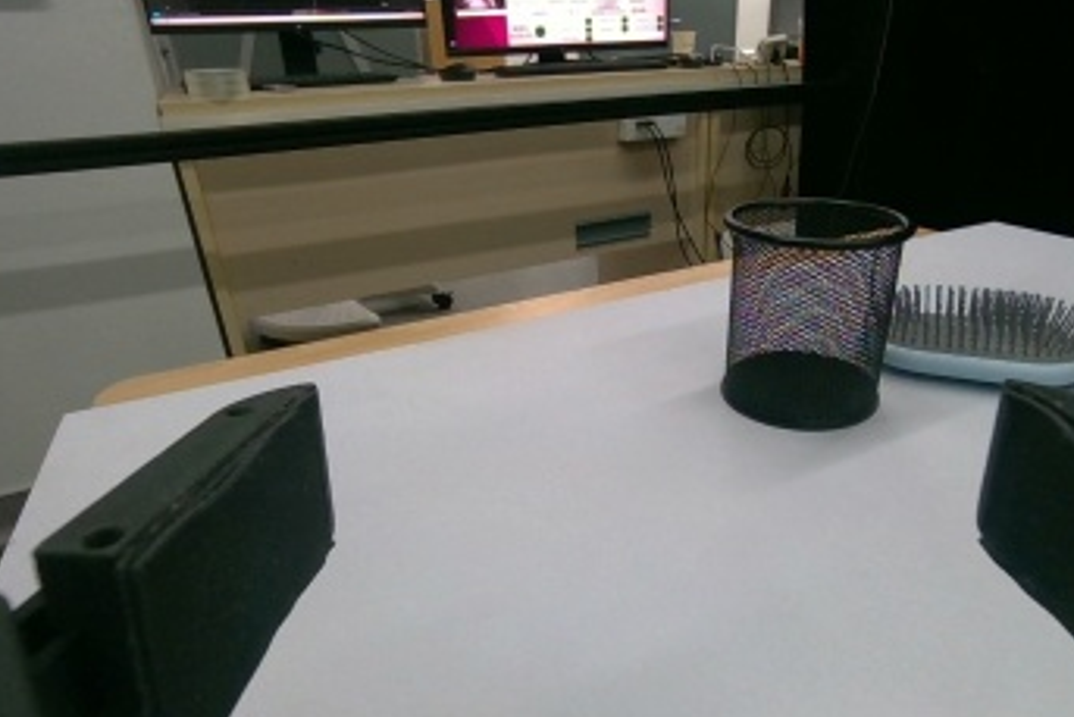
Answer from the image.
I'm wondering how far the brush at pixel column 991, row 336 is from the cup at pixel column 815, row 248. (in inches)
6.6
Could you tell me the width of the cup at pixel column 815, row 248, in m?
0.075
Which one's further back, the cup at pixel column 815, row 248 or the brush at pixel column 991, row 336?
brush
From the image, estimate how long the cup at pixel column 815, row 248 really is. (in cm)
12.5
